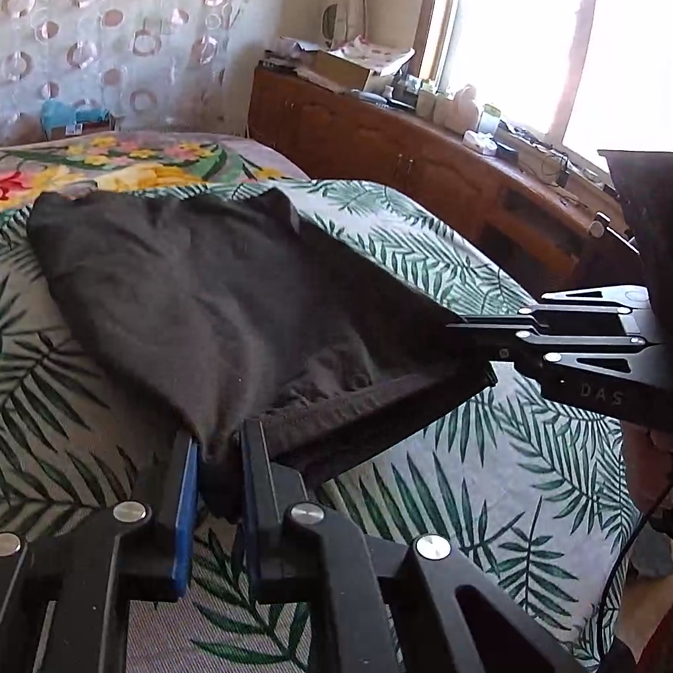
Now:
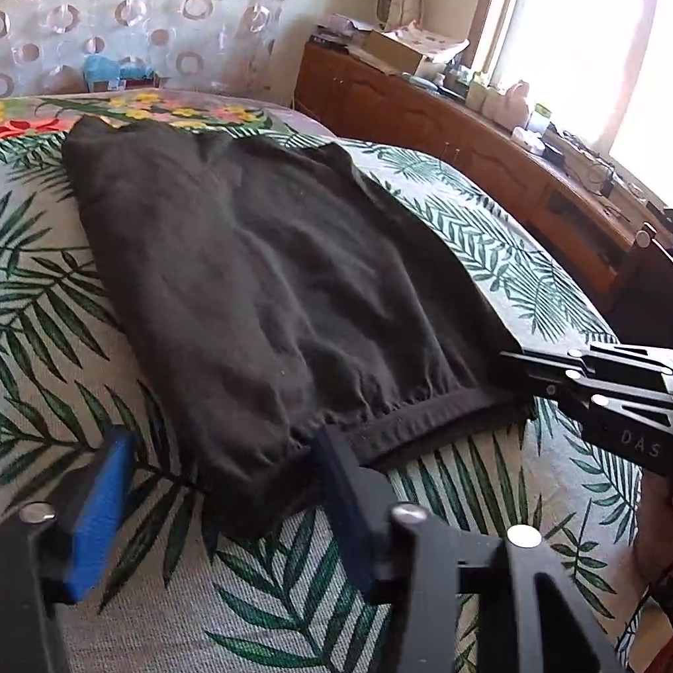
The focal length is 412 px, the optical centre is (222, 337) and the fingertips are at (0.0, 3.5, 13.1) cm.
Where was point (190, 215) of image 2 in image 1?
[148, 280]
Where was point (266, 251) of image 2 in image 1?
[220, 304]
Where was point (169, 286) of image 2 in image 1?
[136, 348]
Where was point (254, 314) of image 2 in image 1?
[216, 366]
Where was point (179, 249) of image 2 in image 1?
[141, 313]
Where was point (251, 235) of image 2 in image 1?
[205, 292]
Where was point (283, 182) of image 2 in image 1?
[229, 237]
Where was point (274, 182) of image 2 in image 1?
[221, 239]
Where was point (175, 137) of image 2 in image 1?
[127, 205]
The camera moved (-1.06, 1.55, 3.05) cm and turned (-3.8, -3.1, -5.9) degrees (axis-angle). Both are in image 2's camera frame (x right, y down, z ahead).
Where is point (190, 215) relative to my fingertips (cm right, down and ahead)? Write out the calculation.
In image 1: (148, 280)
Lens distortion: too large to triangulate
Depth by eye ≈ 19.4 cm
Right of the camera ≈ -1.5 cm
Down from the camera ≈ -6.0 cm
Offset = (right, down, depth) - fingertips = (-1.5, -6.0, 19.4) - (0.0, 3.5, 13.1) = (-1.5, -9.5, 6.3) cm
Between the fingers? no
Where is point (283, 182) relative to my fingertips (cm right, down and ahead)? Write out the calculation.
In image 1: (229, 237)
Lens distortion: too large to triangulate
Depth by eye ≈ 24.6 cm
Right of the camera ≈ 3.9 cm
Down from the camera ≈ -9.9 cm
Offset = (right, down, depth) - fingertips = (3.9, -9.9, 24.6) - (0.0, 3.5, 13.1) = (3.9, -13.4, 11.5) cm
Between the fingers? no
